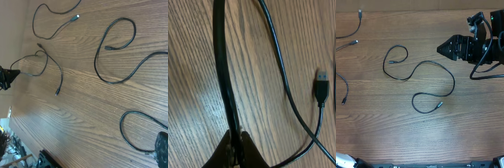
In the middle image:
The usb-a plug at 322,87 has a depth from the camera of 205 mm.
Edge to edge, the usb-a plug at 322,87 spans 18 mm.
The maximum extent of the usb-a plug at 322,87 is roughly 47 mm.
